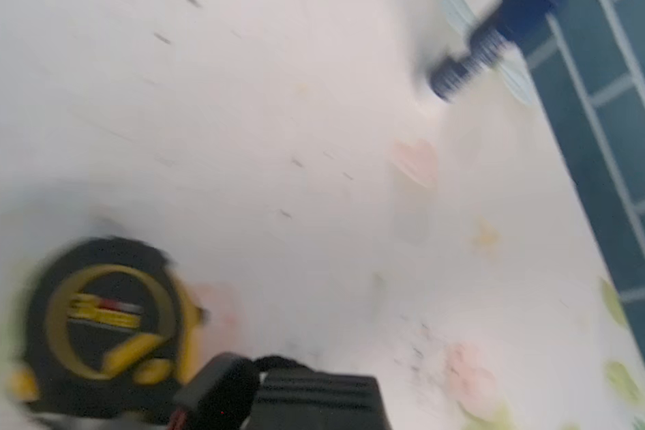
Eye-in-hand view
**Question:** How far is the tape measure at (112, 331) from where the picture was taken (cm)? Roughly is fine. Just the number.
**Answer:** 16

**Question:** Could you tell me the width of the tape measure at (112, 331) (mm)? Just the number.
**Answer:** 57

